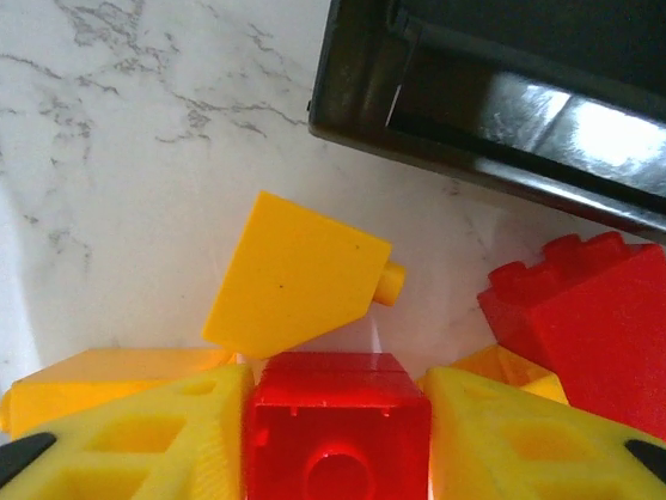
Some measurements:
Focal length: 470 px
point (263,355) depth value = 3.6 inches.
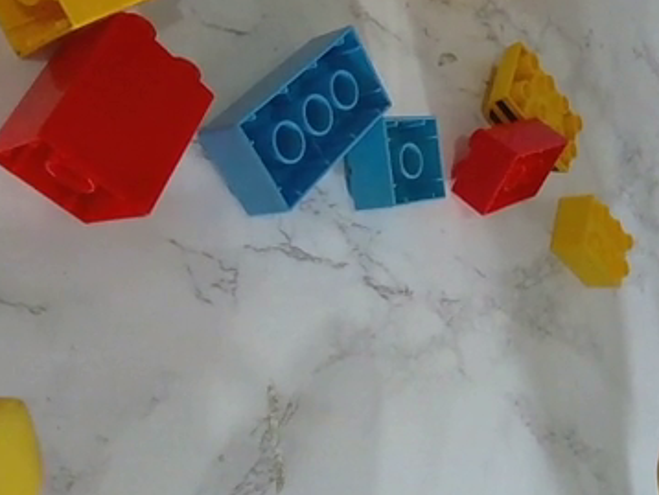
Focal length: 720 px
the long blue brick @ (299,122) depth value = 8.7 inches.
